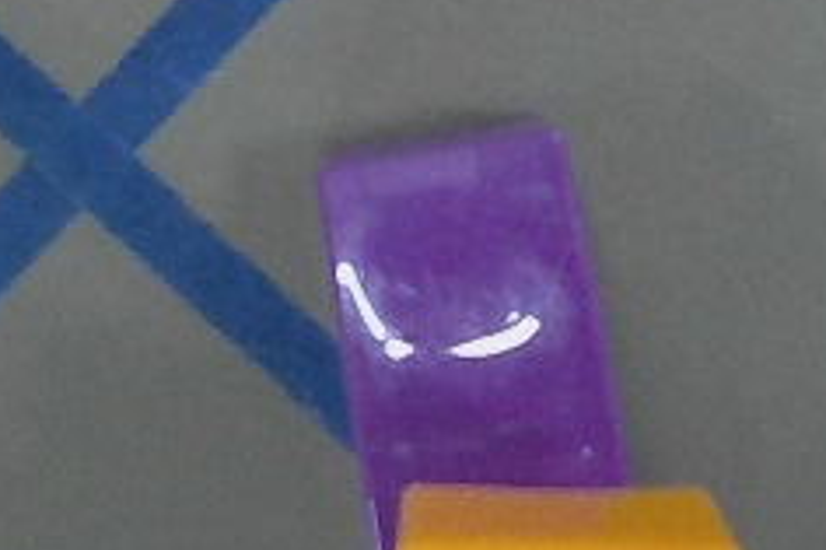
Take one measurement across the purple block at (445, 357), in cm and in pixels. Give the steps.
Physical span ≈ 3.1 cm
Endpoints: (344, 376), (602, 330)
Apparent span = √((602 − 344)² + (376 − 330)²) = 262 px
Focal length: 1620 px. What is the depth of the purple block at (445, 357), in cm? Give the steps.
Depth = focal length × physical span / apparent span = 1620 × 3.1 / 262 = 19.2 cm
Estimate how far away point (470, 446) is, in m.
0.191
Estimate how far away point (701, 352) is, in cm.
21.9
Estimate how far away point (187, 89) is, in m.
0.215
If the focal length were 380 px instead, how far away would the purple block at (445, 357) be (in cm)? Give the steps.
Depth = focal length × physical span / apparent span = 380 × 3.1 / 262 = 4.5 cm
